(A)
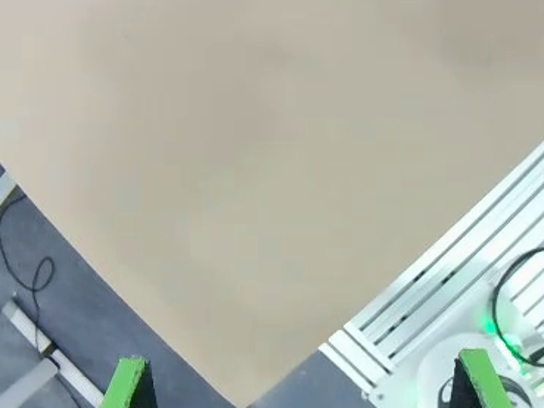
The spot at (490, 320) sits 685 mm from the camera.
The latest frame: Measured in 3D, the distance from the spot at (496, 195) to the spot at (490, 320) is 174 mm.
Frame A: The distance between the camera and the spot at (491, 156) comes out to 530 mm.
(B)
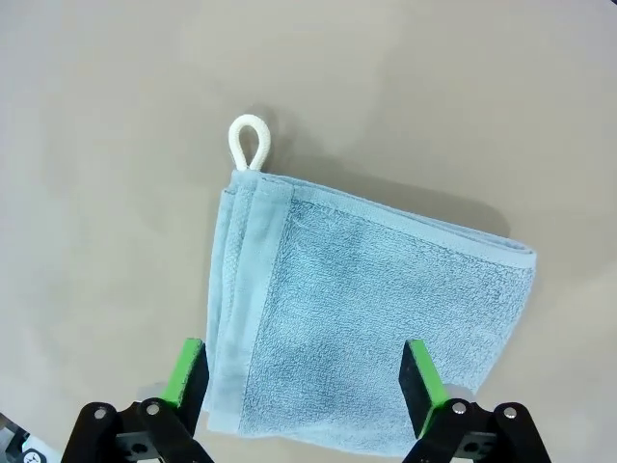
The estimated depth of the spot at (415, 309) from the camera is 179 mm.
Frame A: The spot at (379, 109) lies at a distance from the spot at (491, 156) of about 129 mm.
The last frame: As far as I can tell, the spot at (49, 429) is 314 mm from the camera.
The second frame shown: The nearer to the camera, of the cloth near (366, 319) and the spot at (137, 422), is the spot at (137, 422).
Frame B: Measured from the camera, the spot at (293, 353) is 194 mm away.
